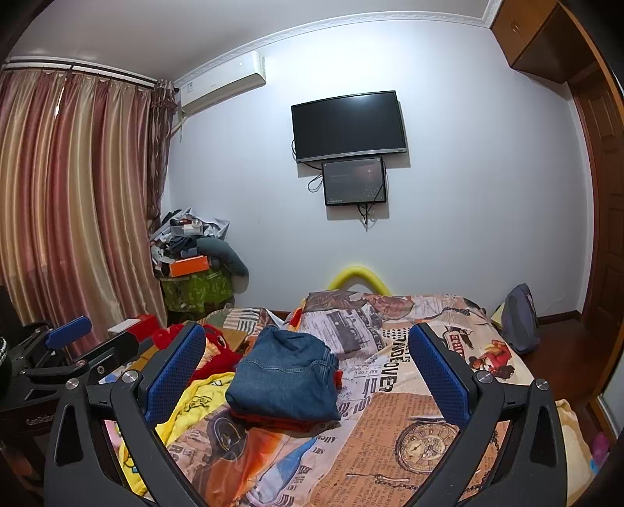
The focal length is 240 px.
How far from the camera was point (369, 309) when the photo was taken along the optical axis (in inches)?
32.56

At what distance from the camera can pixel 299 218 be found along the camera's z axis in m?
1.644

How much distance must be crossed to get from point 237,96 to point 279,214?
3.538 feet

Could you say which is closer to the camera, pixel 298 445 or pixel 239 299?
pixel 298 445

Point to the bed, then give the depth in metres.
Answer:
(410, 410), 0.384 metres

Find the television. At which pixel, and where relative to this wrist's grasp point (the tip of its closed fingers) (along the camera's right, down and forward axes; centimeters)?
[349, 125], offset (28.3, -87.3, 120.3)

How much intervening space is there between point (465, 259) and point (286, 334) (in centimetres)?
132.2

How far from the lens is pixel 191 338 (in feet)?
0.319

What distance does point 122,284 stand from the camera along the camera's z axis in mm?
1393

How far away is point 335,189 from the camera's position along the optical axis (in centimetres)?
144.5

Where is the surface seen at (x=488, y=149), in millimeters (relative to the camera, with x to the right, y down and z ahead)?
(1200, -712, 1111)

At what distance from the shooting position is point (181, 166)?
1.902 metres

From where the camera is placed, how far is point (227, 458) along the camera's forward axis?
12.44 inches

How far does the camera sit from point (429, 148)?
1.258 metres

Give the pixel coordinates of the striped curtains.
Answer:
(70,203)

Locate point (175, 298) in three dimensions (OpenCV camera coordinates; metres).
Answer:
(-0.949, 0.291, 1.574)

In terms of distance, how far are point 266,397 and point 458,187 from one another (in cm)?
152.2

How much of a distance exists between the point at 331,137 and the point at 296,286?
106.5cm

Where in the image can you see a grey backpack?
(519, 318)

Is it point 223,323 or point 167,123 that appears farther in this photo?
point 167,123

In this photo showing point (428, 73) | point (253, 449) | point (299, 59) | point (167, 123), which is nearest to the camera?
point (253, 449)
